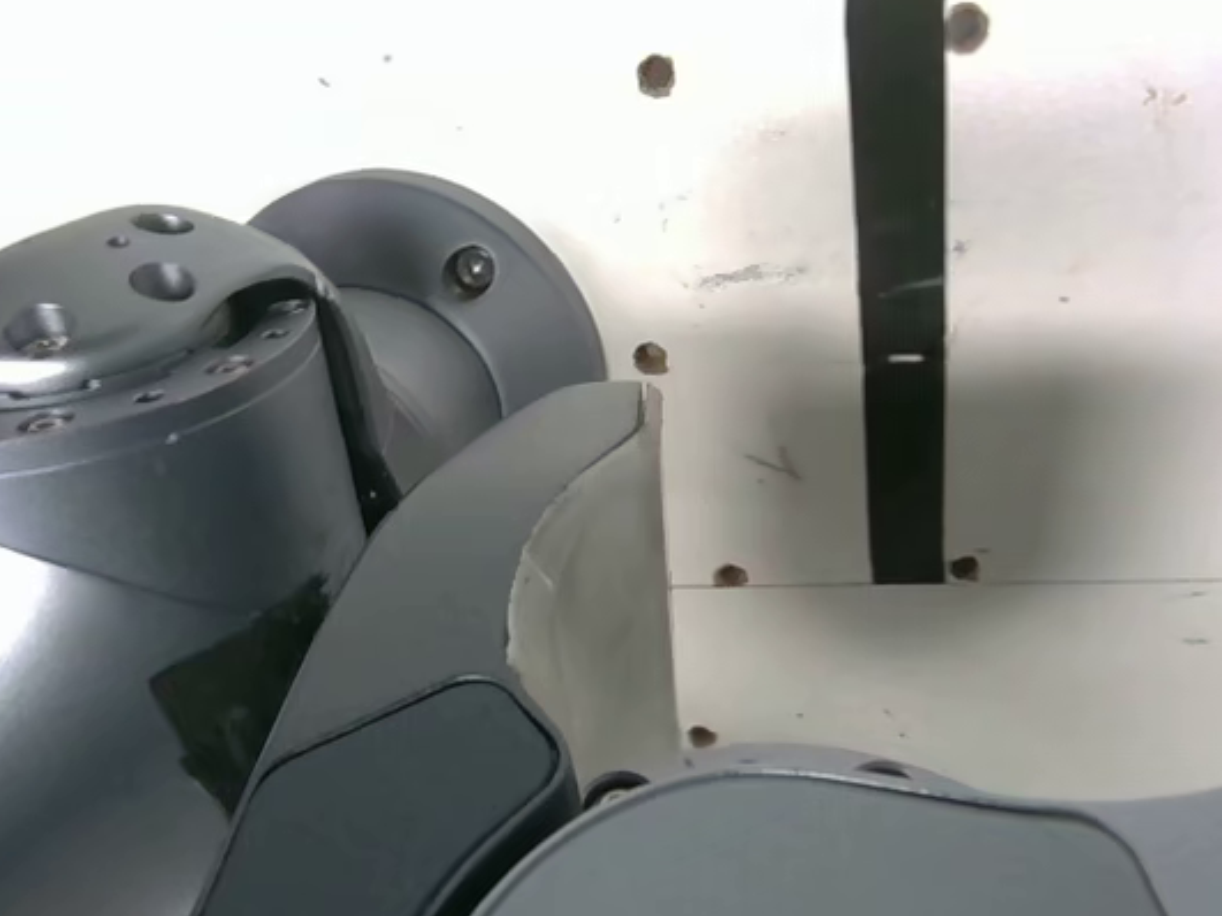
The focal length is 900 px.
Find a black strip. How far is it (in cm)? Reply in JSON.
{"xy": [894, 24], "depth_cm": 18.2}
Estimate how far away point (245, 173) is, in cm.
22.1
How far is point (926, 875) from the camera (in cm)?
5.4
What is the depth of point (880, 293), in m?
0.211
